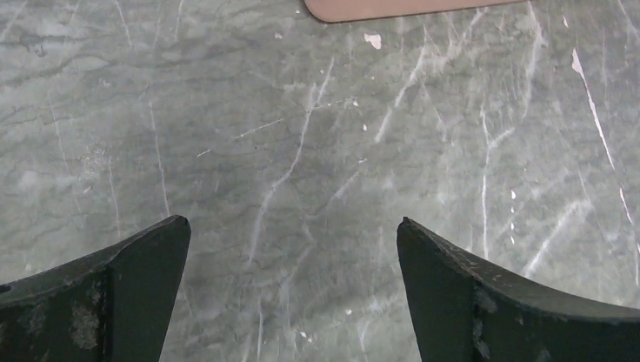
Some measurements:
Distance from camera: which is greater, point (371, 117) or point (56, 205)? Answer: point (371, 117)
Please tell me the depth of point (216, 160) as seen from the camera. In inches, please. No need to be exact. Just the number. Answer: 8
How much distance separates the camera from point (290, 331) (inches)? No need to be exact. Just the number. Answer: 7
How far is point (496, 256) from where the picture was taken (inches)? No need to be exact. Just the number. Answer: 9
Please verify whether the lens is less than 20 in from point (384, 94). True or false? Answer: True
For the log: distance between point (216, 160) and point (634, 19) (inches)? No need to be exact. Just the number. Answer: 15
